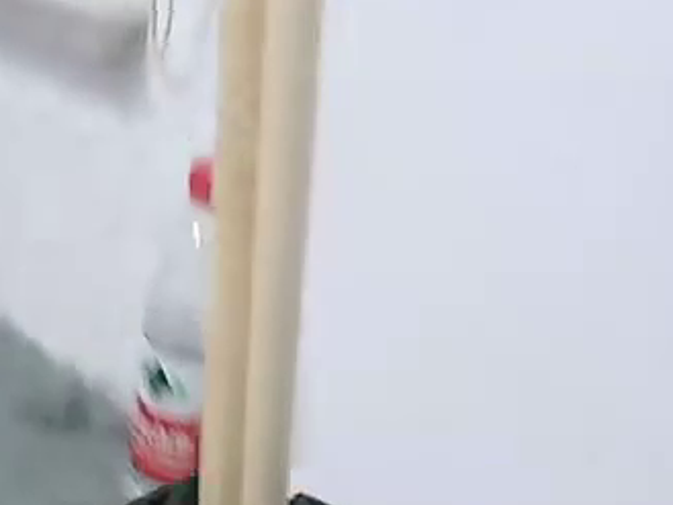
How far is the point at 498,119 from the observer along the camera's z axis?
0.449 metres

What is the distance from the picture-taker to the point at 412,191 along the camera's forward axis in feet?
1.588

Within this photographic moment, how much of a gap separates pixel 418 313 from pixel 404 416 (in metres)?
0.062

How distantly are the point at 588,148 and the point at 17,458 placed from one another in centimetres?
42.4

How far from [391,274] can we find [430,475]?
0.115m

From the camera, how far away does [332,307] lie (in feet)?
1.734

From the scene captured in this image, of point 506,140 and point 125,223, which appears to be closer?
point 506,140

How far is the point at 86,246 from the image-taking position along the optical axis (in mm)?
650

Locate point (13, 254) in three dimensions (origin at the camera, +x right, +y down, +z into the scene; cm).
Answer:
(-24.9, 0.1, 70.5)

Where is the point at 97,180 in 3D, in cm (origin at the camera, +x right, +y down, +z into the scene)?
(-16.2, -4.9, 62.8)

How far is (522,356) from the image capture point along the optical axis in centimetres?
46.5

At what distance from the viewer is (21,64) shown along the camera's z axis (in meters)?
0.651

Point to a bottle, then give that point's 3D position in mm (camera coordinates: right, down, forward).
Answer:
[170,379], at (-94, 72, 520)

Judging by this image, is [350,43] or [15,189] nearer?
[350,43]

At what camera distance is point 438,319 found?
48.9 centimetres

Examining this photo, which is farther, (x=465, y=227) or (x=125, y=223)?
(x=125, y=223)

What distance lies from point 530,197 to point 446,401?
0.396ft

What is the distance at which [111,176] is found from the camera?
0.618 metres
